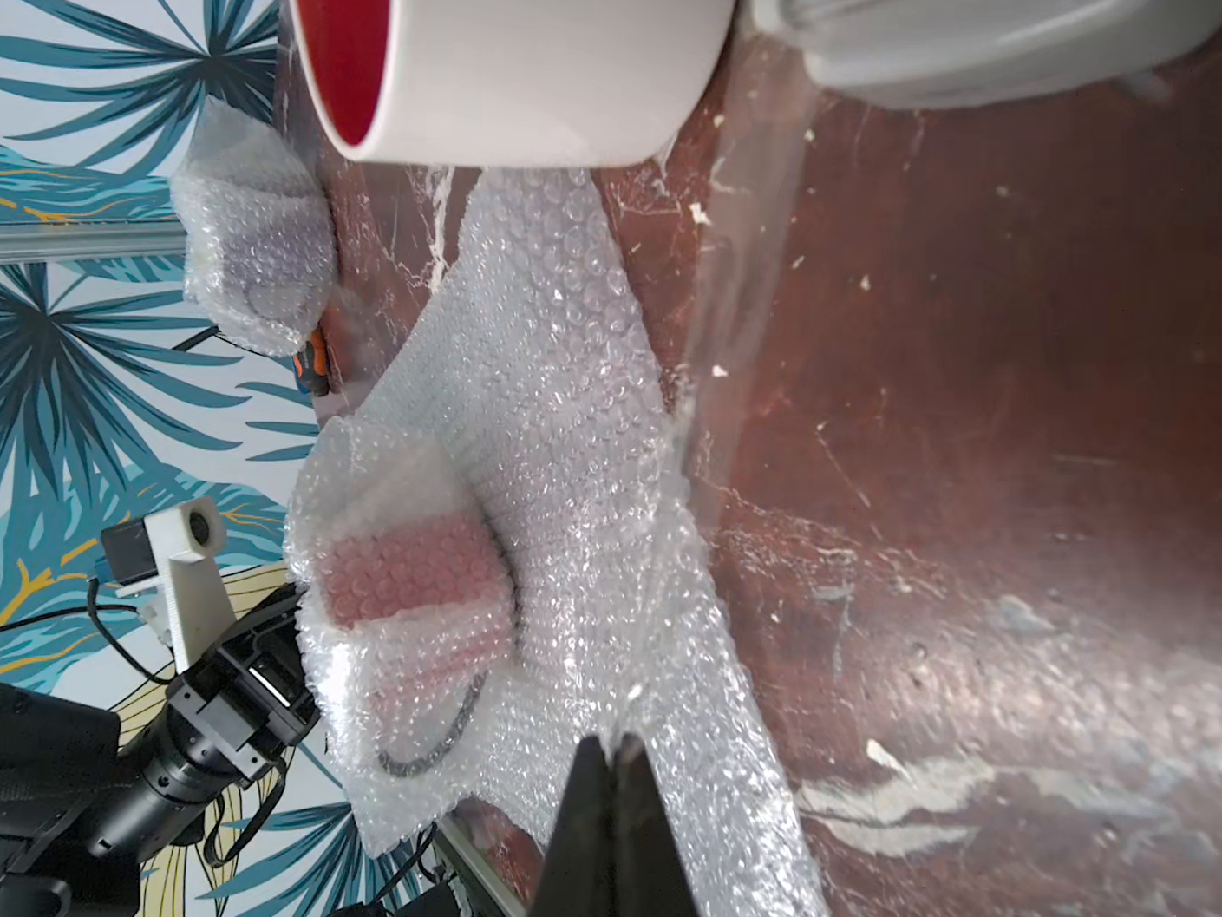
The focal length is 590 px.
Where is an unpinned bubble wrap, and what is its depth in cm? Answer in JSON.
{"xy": [248, 195], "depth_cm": 43.9}
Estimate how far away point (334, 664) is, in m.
0.254
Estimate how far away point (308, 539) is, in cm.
29.0
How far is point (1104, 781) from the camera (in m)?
0.108
